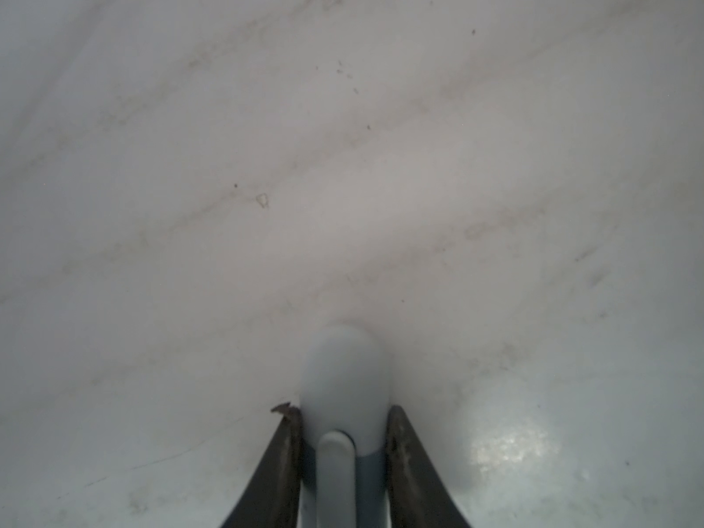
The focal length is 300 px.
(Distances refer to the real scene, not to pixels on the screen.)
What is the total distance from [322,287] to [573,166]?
8.5cm

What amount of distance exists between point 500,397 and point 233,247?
9.9cm

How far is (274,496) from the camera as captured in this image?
0.063 m

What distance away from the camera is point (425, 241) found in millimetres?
96

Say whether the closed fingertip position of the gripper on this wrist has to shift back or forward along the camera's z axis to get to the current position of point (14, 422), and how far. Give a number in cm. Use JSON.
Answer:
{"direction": "forward", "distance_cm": 1.8}

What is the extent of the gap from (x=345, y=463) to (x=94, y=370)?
0.100 m

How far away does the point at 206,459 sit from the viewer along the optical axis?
0.105 m

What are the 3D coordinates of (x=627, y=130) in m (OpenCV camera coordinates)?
(0.081, -0.037, 0.088)

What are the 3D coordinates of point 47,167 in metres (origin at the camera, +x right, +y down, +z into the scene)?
(-0.117, -0.035, 0.111)

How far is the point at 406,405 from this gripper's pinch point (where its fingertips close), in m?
0.020

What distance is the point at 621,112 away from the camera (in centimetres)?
8.8

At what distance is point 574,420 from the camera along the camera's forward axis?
9.3cm

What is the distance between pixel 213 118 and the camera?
103mm

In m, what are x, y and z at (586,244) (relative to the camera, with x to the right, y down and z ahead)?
(0.071, -0.006, 0.091)

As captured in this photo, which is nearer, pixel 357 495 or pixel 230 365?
pixel 357 495

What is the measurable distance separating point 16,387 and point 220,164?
116 mm

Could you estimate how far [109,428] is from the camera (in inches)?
4.29

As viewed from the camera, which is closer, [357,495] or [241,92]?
[357,495]

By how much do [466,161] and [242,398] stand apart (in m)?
0.106

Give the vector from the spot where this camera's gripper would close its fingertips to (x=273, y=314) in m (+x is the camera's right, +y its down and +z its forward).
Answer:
(-0.025, -0.032, 0.006)

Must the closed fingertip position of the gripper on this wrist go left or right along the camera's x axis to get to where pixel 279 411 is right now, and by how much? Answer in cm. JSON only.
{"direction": "left", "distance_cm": 2.3}

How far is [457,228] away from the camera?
3.72 inches

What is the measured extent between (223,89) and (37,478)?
0.510 feet

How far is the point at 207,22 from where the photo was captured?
0.102 m
